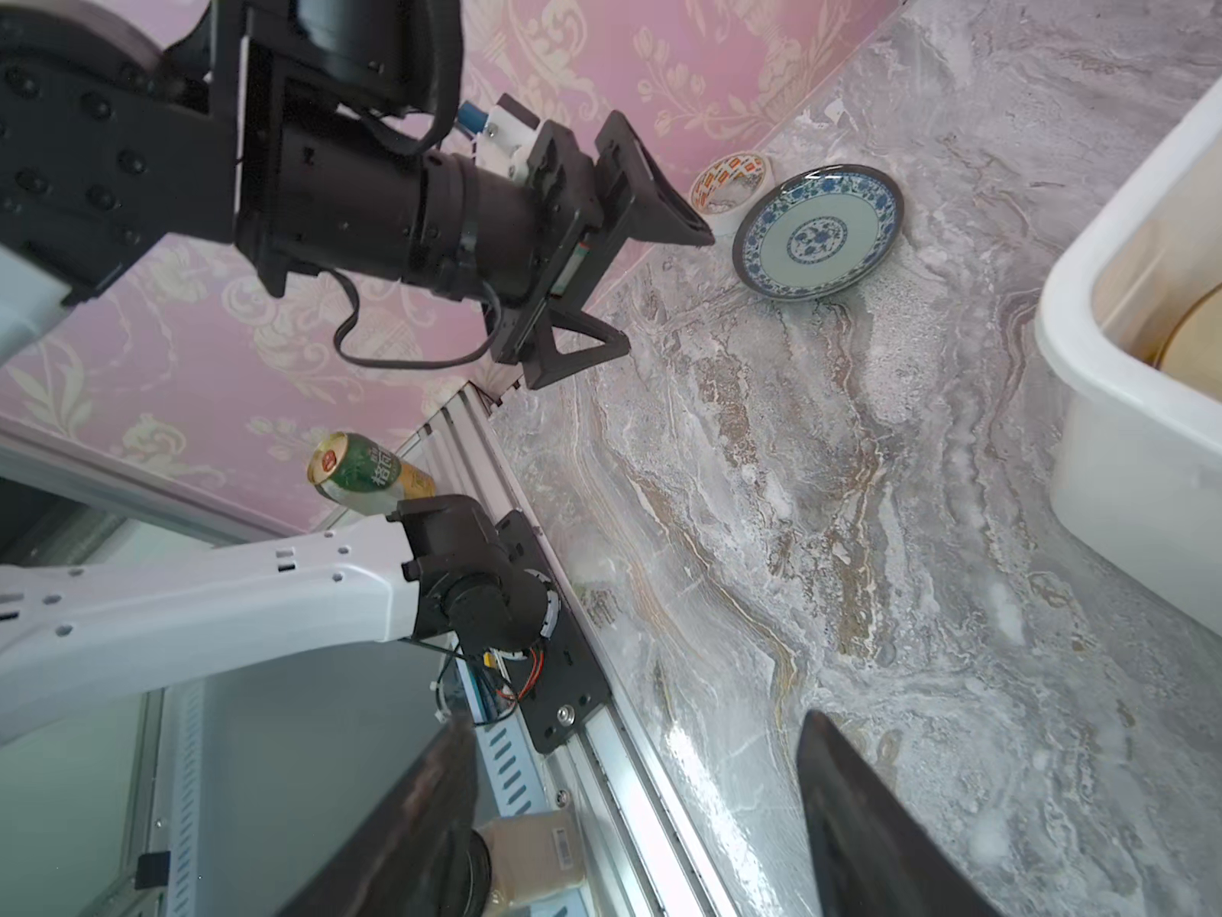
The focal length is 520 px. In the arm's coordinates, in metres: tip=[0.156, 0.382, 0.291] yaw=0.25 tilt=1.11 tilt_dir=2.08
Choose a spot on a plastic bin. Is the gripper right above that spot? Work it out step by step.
Plastic bin: at (1207, 501)
Spot straight below the gripper: (844, 782)
Gap right in the picture ≈ 0.159 m
Gap up in the picture ≈ 0.075 m
Picture right, in the arm's axes = (cos(yaw), sin(yaw)) = (cos(0.25), sin(0.25)) = (0.969, 0.247)
Picture up, in the arm's axes = (-sin(yaw), cos(yaw)) = (-0.247, 0.969)
Move = gap right × picture right + gap up × picture up = 0.159 × (0.969, 0.247) + 0.075 × (-0.247, 0.969) = (0.136, 0.112) m
Target = tip + move = (0.156, 0.382) + (0.136, 0.112) = (0.292, 0.494) m
Length of the move = √(0.136² + 0.112²) = 0.176 m
Lined up (within 0.02 m)? 0.176 ≥ 0.02, so no
